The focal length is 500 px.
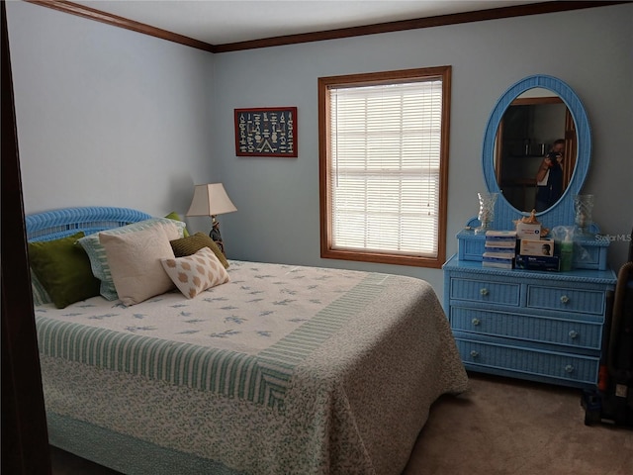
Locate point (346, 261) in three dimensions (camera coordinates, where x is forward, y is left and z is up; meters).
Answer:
(4.21, -0.25, -0.20)

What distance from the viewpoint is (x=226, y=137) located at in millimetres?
4484

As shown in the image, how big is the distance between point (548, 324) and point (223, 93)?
10.4 ft

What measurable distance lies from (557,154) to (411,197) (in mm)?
1059

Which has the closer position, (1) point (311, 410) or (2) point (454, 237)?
(1) point (311, 410)

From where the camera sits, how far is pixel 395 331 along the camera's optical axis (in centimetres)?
235

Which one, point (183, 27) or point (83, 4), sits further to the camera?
point (183, 27)

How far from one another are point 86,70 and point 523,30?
2.89 metres

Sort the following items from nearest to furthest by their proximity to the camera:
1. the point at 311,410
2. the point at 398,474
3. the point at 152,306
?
the point at 311,410 < the point at 398,474 < the point at 152,306

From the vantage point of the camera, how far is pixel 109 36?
135 inches

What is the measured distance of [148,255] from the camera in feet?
9.48

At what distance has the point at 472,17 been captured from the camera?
3.45 metres

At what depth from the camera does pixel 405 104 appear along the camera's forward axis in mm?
3816

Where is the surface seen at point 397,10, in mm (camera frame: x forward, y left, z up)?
(3396, -543, 1528)

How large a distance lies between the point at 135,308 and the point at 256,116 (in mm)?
2191

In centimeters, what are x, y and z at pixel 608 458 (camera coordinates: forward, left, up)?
(244, -141, -107)

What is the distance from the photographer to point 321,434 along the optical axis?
178 cm

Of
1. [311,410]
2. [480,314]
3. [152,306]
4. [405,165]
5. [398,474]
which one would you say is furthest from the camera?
[405,165]

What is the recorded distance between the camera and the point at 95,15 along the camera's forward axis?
10.8ft

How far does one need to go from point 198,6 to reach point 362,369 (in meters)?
2.51

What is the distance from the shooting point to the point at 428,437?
8.66 feet

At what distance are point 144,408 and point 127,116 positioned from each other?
7.43ft

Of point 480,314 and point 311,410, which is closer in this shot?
point 311,410
